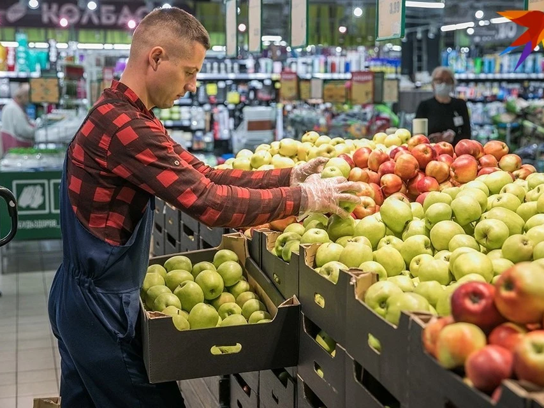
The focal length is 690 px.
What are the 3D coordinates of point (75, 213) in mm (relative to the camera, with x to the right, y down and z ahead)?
(-643, 30, 2250)

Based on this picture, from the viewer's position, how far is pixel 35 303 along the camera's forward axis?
5847 millimetres

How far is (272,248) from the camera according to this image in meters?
2.64

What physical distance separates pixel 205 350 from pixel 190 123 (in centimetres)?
911

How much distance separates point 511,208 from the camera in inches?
93.9

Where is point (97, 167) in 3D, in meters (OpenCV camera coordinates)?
(-0.56, -0.12, 2.19)

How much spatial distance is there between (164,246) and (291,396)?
2359 mm

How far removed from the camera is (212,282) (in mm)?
2587

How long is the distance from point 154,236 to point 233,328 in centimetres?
282

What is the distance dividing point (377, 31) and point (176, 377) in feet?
7.11

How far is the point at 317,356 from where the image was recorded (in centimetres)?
215

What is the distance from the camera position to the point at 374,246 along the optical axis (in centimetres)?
236

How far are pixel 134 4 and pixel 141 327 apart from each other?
9.92m

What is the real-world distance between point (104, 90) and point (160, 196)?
477mm

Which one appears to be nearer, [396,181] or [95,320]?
[95,320]

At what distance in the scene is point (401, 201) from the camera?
245 cm

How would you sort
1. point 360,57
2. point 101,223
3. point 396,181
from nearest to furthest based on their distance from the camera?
point 101,223 → point 396,181 → point 360,57

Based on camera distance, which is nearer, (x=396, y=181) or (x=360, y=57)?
(x=396, y=181)

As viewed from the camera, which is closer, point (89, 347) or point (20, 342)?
point (89, 347)

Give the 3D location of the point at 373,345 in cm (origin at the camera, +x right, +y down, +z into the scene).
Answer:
(26, 37, 179)

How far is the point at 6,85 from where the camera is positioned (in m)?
11.5

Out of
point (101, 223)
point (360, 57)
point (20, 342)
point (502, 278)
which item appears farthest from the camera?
point (360, 57)

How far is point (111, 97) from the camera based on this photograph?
2302 mm
